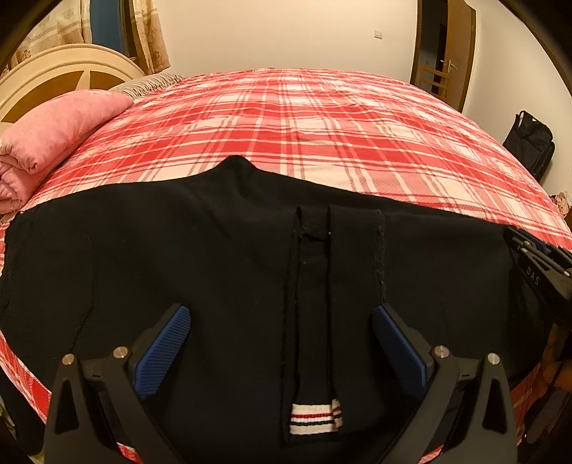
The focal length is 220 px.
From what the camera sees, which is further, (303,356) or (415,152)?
(415,152)

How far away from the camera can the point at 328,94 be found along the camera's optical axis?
1.524 ft

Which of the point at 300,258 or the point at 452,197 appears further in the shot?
the point at 452,197

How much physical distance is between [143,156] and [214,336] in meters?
0.283

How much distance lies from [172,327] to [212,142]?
0.249 metres

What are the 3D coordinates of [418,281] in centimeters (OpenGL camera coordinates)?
(8.4, -2.3, -11.2)

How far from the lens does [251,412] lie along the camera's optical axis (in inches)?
2.90

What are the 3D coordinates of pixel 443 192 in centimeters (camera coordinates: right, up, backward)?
(18.2, 5.6, -18.9)

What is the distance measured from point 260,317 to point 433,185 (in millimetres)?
230

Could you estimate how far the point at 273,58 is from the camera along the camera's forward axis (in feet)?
4.634

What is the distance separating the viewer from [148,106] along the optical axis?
0.495 meters

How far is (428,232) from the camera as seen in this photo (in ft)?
0.432

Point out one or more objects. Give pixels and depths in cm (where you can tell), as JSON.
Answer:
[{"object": "pink pillow", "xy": [53, 131]}, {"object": "bed", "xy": [321, 118], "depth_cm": 32.9}]

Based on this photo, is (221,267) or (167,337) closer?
(167,337)

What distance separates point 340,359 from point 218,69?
207.7 cm

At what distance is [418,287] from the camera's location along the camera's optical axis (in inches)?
4.32

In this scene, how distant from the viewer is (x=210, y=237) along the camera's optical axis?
129 millimetres

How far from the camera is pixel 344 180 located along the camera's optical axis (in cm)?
20.3
